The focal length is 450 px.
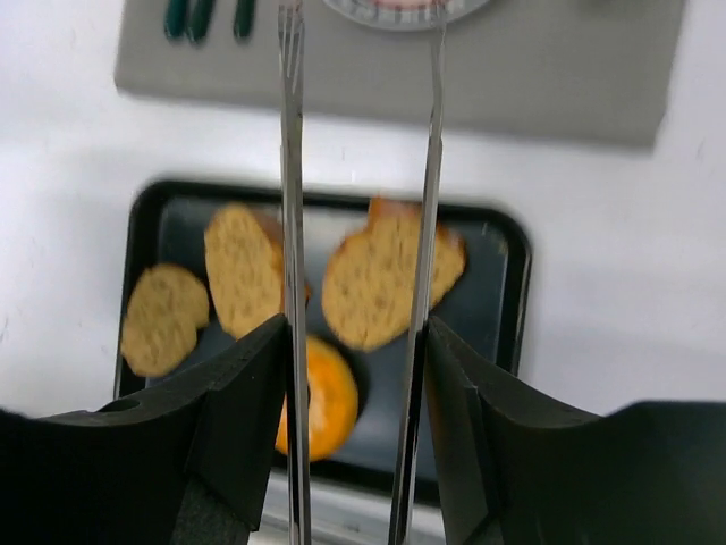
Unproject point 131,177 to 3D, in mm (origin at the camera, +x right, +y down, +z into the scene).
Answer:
(-228, -86, 416)

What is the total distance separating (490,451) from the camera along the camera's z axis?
0.062 meters

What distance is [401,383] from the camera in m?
0.369

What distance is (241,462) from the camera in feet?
0.315

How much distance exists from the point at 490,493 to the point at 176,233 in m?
0.401

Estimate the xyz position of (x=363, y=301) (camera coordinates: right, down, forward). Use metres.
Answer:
(-0.007, 0.025, 0.344)

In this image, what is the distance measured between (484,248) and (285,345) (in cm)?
24.9

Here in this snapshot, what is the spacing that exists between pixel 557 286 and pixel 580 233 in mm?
44

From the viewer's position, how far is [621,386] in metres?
0.336

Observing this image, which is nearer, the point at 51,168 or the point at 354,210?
the point at 354,210

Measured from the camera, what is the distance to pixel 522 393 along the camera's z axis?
0.274ft

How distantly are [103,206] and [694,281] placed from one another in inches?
20.04

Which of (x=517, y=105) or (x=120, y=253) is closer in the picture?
(x=517, y=105)

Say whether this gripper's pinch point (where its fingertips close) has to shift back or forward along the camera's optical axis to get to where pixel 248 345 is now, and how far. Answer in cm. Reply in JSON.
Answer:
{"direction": "back", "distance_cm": 3.5}

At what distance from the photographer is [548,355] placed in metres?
0.346

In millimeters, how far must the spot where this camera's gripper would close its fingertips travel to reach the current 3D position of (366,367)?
233

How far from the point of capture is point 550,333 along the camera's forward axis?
0.345 metres

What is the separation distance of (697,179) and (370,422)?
0.313 m

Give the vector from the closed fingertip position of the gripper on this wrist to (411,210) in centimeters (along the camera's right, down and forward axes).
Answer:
(3.4, -6.3, 18.4)

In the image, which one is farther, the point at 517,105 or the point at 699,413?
the point at 517,105

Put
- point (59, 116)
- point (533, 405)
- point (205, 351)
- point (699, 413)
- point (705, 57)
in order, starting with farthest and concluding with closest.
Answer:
point (59, 116)
point (205, 351)
point (705, 57)
point (533, 405)
point (699, 413)

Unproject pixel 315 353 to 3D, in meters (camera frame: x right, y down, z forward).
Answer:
(-0.045, 0.066, 0.348)

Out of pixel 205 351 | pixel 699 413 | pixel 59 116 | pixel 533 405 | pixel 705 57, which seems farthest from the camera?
pixel 59 116

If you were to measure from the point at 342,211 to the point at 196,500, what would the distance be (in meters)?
0.313

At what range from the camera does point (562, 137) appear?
333 millimetres

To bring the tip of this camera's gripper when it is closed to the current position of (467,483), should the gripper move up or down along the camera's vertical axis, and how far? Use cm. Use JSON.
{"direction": "down", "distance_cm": 1.8}

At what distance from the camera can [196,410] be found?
7.5 centimetres
